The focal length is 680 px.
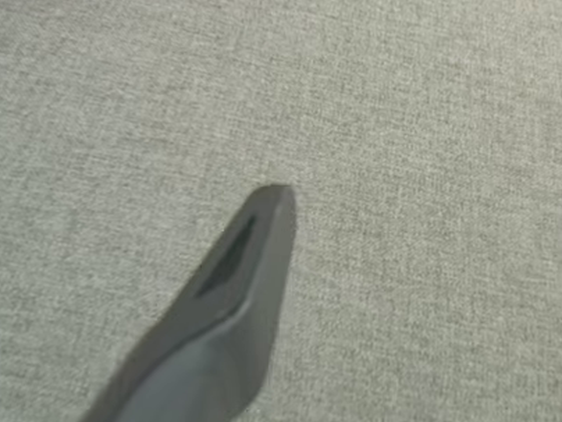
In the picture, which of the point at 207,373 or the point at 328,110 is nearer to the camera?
the point at 207,373

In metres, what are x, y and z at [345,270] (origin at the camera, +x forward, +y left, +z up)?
(0.169, -0.016, -0.015)

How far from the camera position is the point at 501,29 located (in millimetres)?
219

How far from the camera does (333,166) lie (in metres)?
0.184

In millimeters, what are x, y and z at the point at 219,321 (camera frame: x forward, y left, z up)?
(80, 7, -13)

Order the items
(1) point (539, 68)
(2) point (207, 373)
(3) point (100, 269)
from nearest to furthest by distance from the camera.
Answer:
(2) point (207, 373) → (3) point (100, 269) → (1) point (539, 68)

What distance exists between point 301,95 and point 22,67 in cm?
7.4

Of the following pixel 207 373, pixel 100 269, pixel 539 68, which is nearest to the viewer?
pixel 207 373

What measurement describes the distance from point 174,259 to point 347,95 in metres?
0.069

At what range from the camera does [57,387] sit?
0.502 feet

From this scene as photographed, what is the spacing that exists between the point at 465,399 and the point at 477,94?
0.094 m

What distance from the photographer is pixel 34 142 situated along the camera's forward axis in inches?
7.05

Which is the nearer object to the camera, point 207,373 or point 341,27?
point 207,373

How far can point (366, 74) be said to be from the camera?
20.2 centimetres

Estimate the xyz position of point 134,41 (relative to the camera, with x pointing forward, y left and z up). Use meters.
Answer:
(0.199, 0.041, 0.048)

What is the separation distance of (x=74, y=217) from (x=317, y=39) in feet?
0.290

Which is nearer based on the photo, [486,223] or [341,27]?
[486,223]

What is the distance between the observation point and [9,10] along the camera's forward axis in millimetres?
201

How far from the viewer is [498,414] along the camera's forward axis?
0.155 metres

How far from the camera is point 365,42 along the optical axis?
0.209 m

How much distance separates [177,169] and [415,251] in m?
0.064

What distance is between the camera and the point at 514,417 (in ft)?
0.509

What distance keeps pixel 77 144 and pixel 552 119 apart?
137 millimetres
